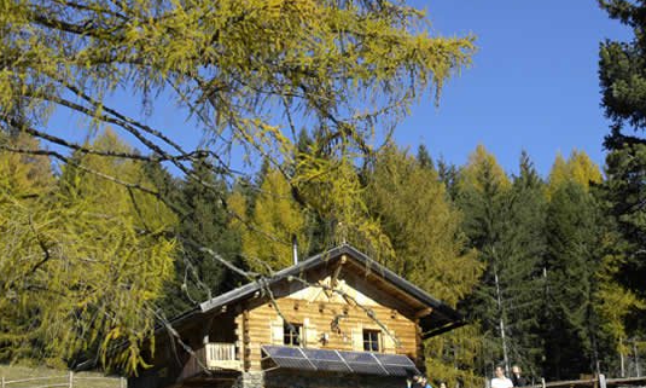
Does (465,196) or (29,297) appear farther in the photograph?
(465,196)

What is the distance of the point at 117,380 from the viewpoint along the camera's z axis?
53.4 metres

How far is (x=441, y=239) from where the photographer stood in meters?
45.1

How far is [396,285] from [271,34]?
20.8m

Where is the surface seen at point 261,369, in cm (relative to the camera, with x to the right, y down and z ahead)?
(-169, 480, 2818)

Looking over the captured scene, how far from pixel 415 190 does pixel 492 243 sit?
932 centimetres

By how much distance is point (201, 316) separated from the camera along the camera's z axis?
95.0ft

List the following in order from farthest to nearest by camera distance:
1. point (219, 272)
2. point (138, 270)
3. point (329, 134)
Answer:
point (219, 272) > point (329, 134) > point (138, 270)

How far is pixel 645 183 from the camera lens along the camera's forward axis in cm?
2530

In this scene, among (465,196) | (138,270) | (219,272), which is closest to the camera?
(138,270)

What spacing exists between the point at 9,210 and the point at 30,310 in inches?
44.2

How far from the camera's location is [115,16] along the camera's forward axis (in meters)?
9.62

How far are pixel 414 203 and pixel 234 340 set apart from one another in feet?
59.3

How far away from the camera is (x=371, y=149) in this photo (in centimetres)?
1068

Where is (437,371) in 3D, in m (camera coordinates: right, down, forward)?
(5.05, 7.79, 44.95)

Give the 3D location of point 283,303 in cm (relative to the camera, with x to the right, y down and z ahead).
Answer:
(-112, 308, 2870)

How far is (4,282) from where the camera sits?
27.8ft

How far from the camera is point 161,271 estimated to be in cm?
903

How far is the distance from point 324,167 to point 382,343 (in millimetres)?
21136

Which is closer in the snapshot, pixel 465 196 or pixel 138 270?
pixel 138 270

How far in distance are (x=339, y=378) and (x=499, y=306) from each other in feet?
76.2

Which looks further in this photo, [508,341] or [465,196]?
[465,196]

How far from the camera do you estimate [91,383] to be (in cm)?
4998
